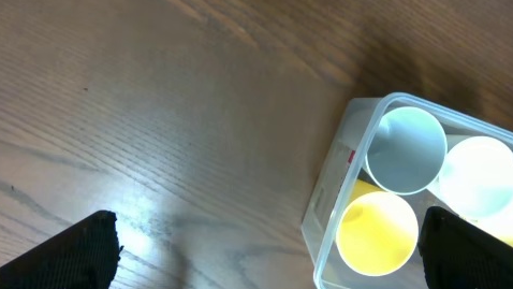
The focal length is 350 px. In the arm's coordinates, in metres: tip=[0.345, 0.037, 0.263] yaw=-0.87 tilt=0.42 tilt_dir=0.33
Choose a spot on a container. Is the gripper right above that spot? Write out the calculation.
Container: pixel (339, 280)
Going straight down, the gripper lands at: (221, 117)
Error right in the picture ≈ 0.103 m
Error up in the picture ≈ -0.140 m
Picture right, in the arm's axes = (cos(yaw), sin(yaw)) = (cos(-0.87), sin(-0.87)) = (0.645, -0.764)
Picture up, in the arm's axes = (-sin(yaw), cos(yaw)) = (0.764, 0.645)
Move = error right * picture right + error up * picture up = 0.103 * (0.645, -0.764) + (-0.140) * (0.764, 0.645) = (-0.041, -0.169) m
New position = tip + move = (0.345, 0.037) + (-0.041, -0.169) = (0.304, -0.132) m
Length of the move = sqrt((-0.041)^2 + (-0.169)^2) = 0.174 m
Lined up (within 0.02 m)? 0.174 >= 0.02, so no
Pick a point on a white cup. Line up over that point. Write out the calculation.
White cup: pixel (406, 153)
Going straight down, the gripper lands at: (221, 117)
Error right in the picture ≈ 0.185 m
Error up in the picture ≈ -0.034 m
Picture right, in the arm's axes = (cos(yaw), sin(yaw)) = (cos(-0.87), sin(-0.87)) = (0.645, -0.764)
Picture up, in the arm's axes = (-sin(yaw), cos(yaw)) = (0.764, 0.645)
Move = error right * picture right + error up * picture up = 0.185 * (0.645, -0.764) + (-0.034) * (0.764, 0.645) = (0.093, -0.163) m
New position = tip + move = (0.345, 0.037) + (0.093, -0.163) = (0.438, -0.126) m
Length of the move = sqrt(0.093^2 + (-0.163)^2) = 0.188 m
Lined up before moving (within 0.02 m)? 0.188 >= 0.02, so no
